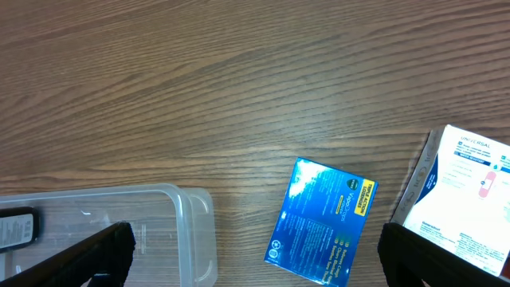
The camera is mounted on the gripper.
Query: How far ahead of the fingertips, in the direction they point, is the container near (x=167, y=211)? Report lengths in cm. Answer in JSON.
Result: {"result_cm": 18.2}
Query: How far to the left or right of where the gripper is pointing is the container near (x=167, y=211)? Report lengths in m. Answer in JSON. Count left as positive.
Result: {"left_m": 0.106}
